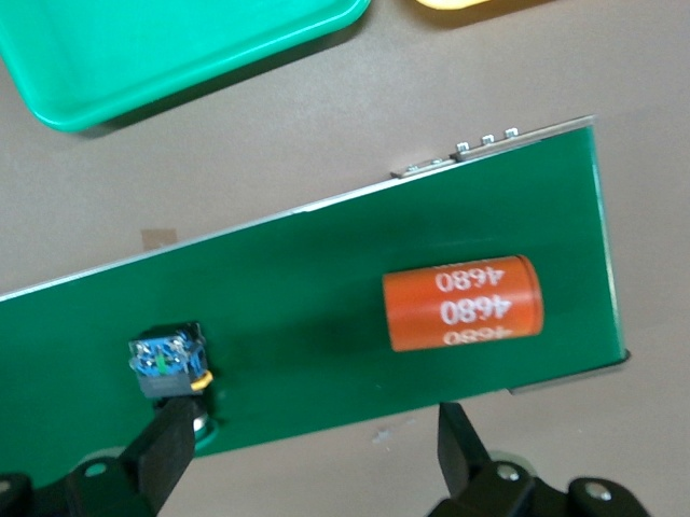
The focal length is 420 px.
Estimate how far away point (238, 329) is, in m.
0.27
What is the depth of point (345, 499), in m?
0.39
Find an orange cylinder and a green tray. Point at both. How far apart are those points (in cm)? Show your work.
Orange cylinder: at (482, 301), depth ≈ 22.0 cm
Green tray: at (284, 293), depth ≈ 26.5 cm
Offset in the image plane ≈ 11.1 cm
Depth offset = 26.5 − 22.0 = 4.5 cm
Total distance = √(offset in the image plane² + depth offset²) = √(11.1² + 4.5²) = 12.0 cm
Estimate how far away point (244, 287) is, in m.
0.27
